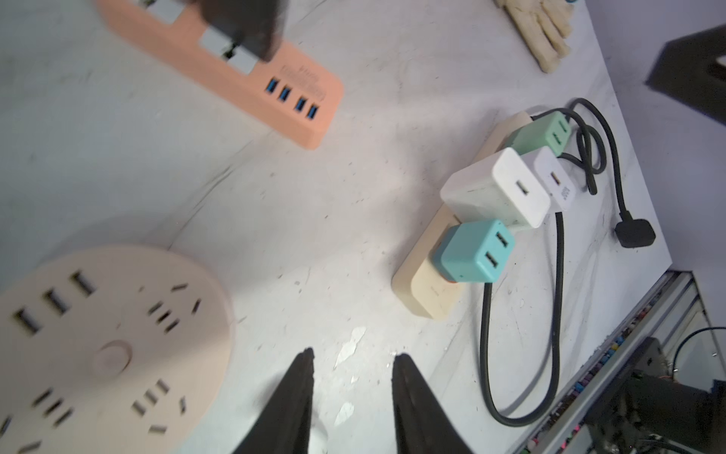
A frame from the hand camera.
Operator: I'd like the distance from the camera to the teal two-port charger near (470, 251). Answer in centimetres. A rough figure will do. Digits only.
Robot: 18
Operator: Nearer to camera: the point at (470, 365), or the round pink socket hub near (98, 333)?
Robot: round pink socket hub near (98, 333)
Operator: How far away does the bare marble tabletop near (275, 220) sit from the point where this was shot (centimetres)? A rough figure will do. Digits only.
Robot: 20
Operator: So is the point at (628, 169) further from the camera than 69 centimetres, would you say?
Robot: no
Operator: Pick the nearer of the point at (248, 136) and the point at (72, 284).
Robot: point at (72, 284)
Operator: Depth ordering question: the point at (472, 220) in front of the point at (79, 347) relative to the camera?
Robot: no
Operator: Estimate depth: the point at (543, 83). Answer in centimetres. A rough figure will do. Digits only.
Robot: 37
Operator: For the log: distance between the round pink socket hub near (98, 333) and the bare marble tabletop near (275, 220) (centimetres)? A rough figure will do. Digits only.
Robot: 11
